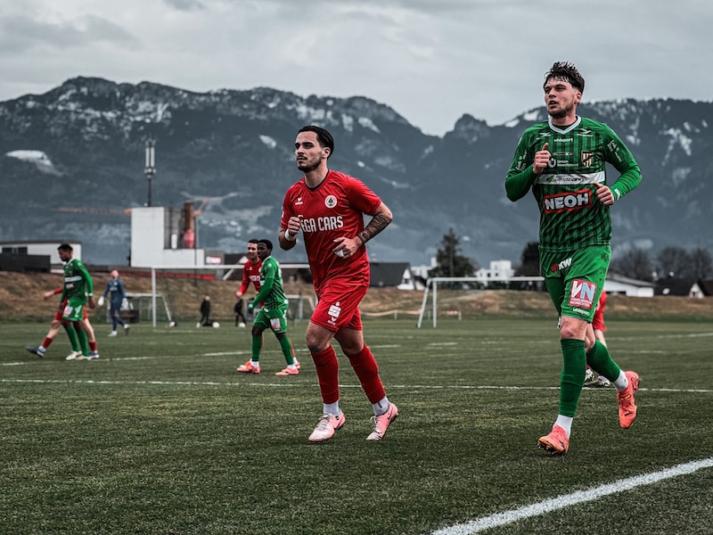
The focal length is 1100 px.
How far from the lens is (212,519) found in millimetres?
4930

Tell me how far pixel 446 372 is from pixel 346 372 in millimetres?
1455

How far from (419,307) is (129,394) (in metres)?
66.5

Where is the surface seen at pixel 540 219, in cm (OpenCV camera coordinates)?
(124, -32, 739)

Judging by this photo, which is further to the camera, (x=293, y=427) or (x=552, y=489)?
(x=293, y=427)

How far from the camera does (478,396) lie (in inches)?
447

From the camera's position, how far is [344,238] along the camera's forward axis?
7.63 m

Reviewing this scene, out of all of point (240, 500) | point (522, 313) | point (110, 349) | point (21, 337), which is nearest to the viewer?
point (240, 500)

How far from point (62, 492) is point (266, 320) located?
1114 centimetres

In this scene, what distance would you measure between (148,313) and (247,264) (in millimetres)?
41865

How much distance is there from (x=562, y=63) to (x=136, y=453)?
3.78 m

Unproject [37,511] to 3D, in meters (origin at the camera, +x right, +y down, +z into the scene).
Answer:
(-1.49, 1.14, 5.14)

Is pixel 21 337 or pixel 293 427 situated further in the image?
pixel 21 337

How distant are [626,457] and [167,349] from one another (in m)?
18.9

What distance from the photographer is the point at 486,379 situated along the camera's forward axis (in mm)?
14211

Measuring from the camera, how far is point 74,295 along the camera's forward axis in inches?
766

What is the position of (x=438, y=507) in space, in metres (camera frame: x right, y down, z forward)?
(0.38, 1.12, 5.14)

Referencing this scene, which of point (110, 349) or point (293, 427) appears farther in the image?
point (110, 349)

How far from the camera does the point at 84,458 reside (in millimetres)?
6816

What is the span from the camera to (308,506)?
5.21 metres

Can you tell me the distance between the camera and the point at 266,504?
5266 mm

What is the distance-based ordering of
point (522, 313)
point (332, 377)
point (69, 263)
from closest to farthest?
point (332, 377)
point (69, 263)
point (522, 313)

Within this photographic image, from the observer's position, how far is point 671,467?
246 inches
